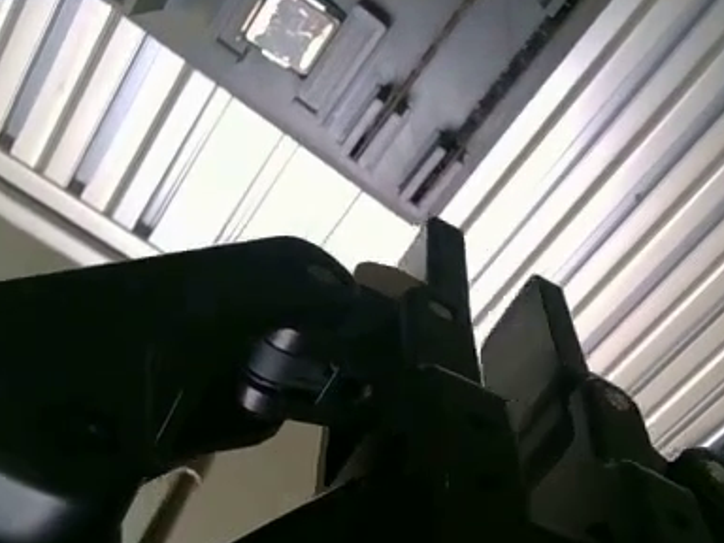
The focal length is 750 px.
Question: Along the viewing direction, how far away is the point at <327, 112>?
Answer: 36.4 cm

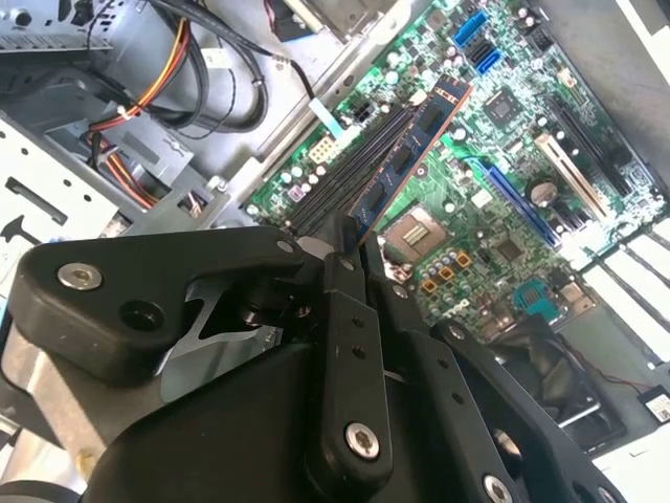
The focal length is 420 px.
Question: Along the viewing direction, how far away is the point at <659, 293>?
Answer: 29.1 cm

